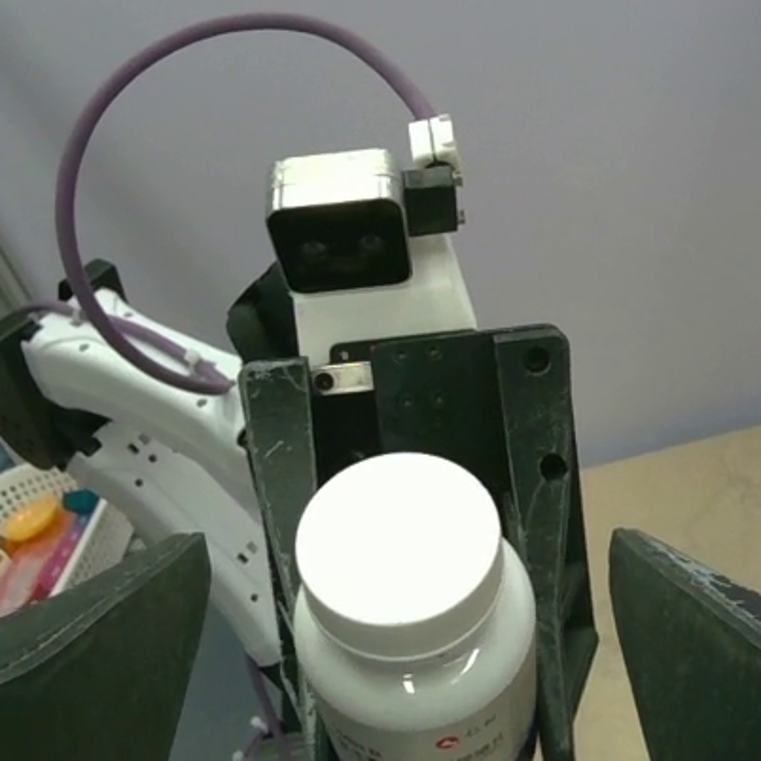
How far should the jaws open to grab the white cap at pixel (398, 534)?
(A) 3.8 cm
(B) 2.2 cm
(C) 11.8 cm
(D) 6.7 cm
A
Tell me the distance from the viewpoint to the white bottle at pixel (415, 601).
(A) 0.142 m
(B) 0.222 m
A
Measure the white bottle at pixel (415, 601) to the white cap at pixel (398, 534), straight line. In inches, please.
0.6 in
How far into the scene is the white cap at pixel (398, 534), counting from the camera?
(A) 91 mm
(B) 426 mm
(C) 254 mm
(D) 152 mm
D
